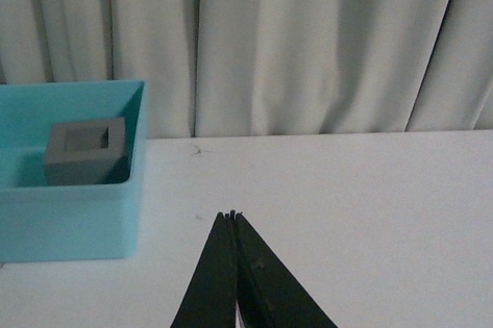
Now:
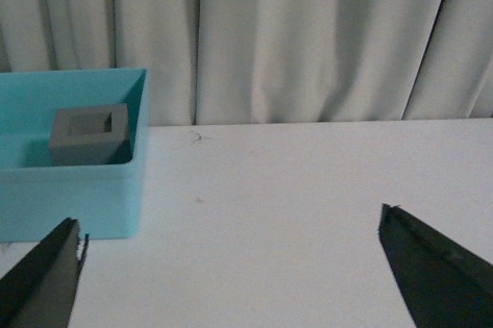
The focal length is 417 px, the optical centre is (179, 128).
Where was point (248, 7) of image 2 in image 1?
[249, 17]
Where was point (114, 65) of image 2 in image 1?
[111, 75]
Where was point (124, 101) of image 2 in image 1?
[122, 115]
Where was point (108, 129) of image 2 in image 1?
[105, 145]
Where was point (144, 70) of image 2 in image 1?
[142, 82]
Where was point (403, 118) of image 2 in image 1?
[407, 129]
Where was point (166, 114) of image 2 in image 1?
[164, 125]
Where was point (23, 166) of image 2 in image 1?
[17, 184]
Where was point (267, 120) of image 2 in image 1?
[267, 132]
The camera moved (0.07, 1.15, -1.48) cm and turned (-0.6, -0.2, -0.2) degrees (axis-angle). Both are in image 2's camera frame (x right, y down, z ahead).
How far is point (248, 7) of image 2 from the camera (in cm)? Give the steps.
Same point in image 1: (249, 17)
Lens distortion: small
Corrected for the turn = (249, 17) rotated by (0.6, 0.2, 0.2) degrees = (251, 12)
Parallax in y = 12 - 7 = 5 px, too small to triangulate
Estimated depth ~ 52.9 cm
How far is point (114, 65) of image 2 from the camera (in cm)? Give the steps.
Same point in image 1: (111, 75)
Lens distortion: small
Corrected for the turn = (111, 75) rotated by (0.6, 0.2, 0.2) degrees = (113, 70)
Parallax in y = 70 - 65 = 5 px, too small to triangulate
Estimated depth ~ 59.4 cm
